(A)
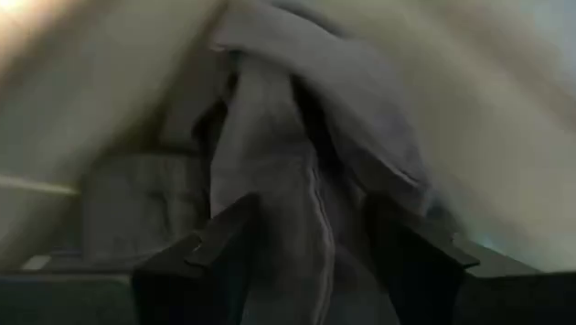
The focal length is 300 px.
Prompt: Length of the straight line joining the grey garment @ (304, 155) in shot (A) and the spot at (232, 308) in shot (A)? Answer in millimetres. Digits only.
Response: 54

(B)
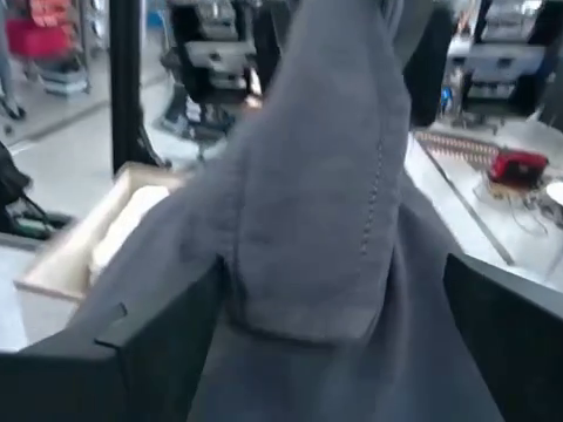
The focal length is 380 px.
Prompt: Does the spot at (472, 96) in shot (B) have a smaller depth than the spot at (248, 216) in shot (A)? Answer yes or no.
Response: no

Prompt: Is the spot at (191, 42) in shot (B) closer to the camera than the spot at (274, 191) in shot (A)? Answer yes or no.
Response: no

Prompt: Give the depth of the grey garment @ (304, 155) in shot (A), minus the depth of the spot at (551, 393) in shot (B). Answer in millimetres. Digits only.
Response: 41

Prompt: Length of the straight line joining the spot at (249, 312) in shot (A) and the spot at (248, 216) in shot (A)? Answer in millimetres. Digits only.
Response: 38

